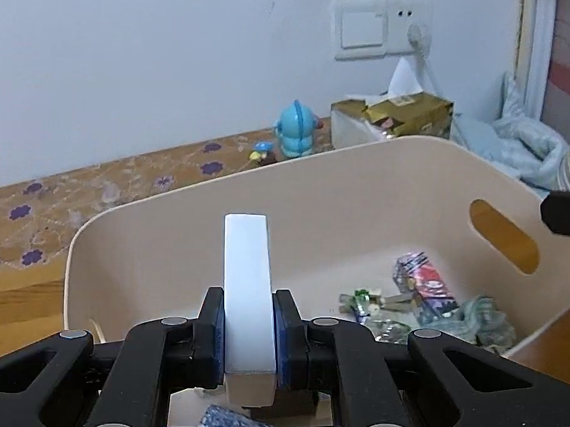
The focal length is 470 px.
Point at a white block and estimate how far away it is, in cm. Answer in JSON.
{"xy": [245, 278], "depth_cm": 13.8}
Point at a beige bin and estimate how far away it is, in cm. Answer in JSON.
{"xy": [381, 180], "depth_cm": 37.1}
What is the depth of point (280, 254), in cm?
37.0
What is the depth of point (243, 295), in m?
0.134
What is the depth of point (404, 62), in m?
0.597
